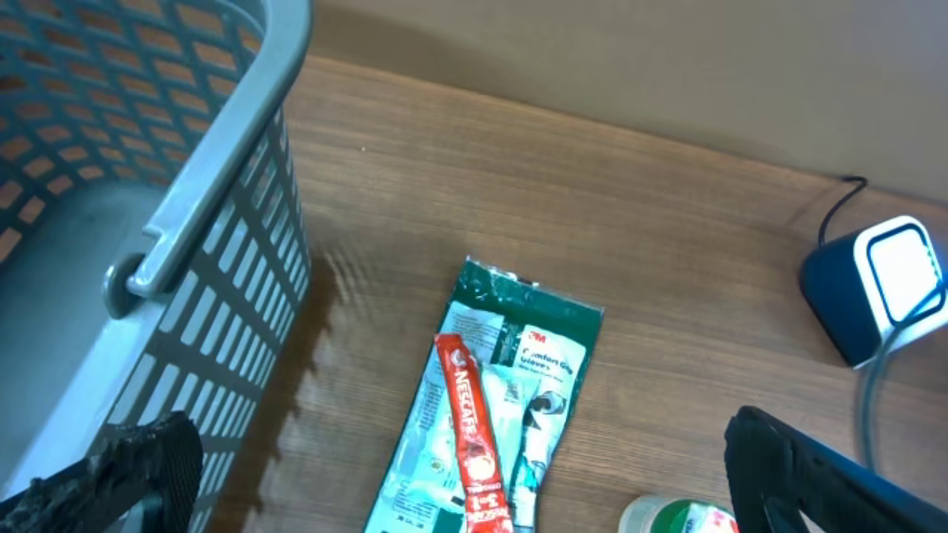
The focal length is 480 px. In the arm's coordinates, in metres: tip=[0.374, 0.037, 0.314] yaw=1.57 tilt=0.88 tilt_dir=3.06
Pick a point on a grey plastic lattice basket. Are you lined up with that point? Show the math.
Grey plastic lattice basket: pixel (196, 237)
Going straight down, the gripper lands at: (434, 469)
Error right in the image ≈ -0.092 m
Error up in the image ≈ 0.069 m
Image right, in the arm's axes = (cos(yaw), sin(yaw)) = (cos(1.57), sin(1.57)) = (0.001, 1.000)
Image up, in the arm's axes = (-sin(yaw), cos(yaw)) = (-1.000, 0.001)
Move = error right × image right + error up × image up = -0.092 × (0.001, 1.000) + 0.069 × (-1.000, 0.001) = (-0.069, -0.092) m
Goal = tip + move = (0.374, 0.037) + (-0.069, -0.092) = (0.305, -0.055) m
Length of the move = √((-0.069)² + (-0.092)²) = 0.115 m
Lined up (within 0.02 m)? 0.115 ≥ 0.02, so no
